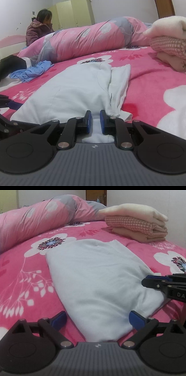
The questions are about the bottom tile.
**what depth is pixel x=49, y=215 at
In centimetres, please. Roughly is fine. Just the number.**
54

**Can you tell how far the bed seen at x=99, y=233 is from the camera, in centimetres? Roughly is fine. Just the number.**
52

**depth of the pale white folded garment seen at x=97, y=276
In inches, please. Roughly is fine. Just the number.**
6

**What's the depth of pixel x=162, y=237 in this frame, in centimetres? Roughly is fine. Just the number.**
44

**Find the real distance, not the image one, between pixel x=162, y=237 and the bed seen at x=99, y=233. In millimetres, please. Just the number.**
337

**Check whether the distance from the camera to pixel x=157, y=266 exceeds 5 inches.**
Yes.

